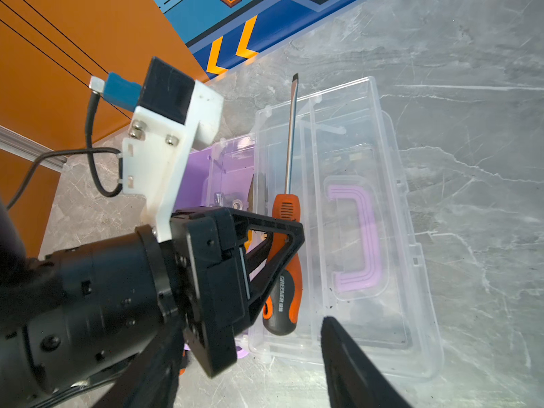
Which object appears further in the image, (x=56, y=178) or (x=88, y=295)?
(x=56, y=178)

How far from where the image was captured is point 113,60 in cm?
48.4

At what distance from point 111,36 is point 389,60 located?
1.775 ft

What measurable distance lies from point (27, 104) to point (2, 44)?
163 millimetres

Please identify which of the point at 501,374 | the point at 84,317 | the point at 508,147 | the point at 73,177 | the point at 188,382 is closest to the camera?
the point at 84,317

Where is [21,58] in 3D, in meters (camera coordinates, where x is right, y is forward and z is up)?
(-0.552, 0.446, 0.301)

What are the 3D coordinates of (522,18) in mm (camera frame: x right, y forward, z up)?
(325, 326, 228)

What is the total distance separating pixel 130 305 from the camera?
0.10 meters

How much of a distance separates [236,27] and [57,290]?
1.796 feet

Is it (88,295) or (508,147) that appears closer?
(88,295)

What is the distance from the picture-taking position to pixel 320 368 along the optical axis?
28.3 centimetres

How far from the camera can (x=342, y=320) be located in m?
0.29

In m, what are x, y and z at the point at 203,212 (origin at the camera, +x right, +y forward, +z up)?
(-0.034, 0.111, -0.004)

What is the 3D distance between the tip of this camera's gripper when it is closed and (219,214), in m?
0.05

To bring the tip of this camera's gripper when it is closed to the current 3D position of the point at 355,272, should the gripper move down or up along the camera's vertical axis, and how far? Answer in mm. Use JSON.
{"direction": "down", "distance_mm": 32}

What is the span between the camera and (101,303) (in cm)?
9.1

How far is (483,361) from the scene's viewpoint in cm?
24.2

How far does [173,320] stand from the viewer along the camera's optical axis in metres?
0.09

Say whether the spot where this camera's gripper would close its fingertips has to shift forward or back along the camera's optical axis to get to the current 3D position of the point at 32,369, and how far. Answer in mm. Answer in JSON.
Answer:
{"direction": "back", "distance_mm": 18}

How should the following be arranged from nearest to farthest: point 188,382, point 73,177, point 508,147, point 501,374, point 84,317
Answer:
point 84,317 → point 501,374 → point 508,147 → point 188,382 → point 73,177

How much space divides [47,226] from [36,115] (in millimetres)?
294

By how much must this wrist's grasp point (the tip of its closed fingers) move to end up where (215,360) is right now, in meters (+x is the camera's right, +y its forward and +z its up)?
(-0.015, 0.005, -0.016)

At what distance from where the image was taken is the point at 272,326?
17.4cm

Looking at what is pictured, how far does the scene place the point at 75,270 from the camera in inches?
3.62

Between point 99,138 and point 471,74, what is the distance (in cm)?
88.4

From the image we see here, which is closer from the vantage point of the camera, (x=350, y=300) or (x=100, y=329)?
(x=100, y=329)

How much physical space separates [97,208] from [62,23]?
0.37m
